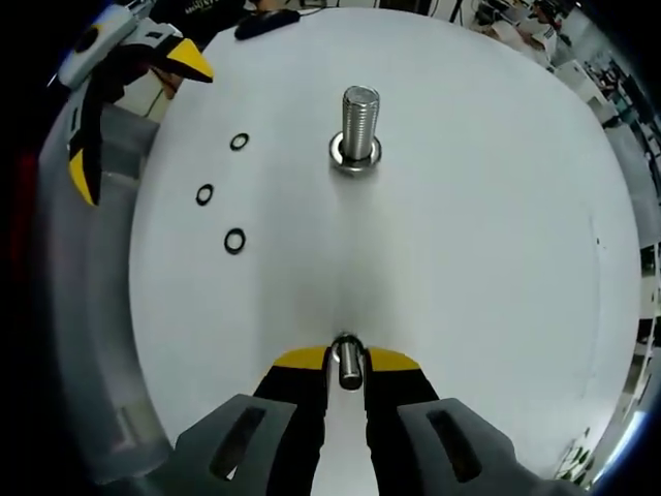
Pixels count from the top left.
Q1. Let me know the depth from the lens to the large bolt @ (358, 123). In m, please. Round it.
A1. 0.10 m.

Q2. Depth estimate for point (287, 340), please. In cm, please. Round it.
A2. 14 cm.

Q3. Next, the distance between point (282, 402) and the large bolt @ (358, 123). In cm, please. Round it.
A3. 13 cm.

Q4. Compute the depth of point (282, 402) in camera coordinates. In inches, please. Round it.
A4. 2 in.

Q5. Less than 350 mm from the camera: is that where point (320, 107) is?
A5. Yes.

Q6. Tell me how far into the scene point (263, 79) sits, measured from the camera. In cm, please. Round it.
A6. 17 cm.

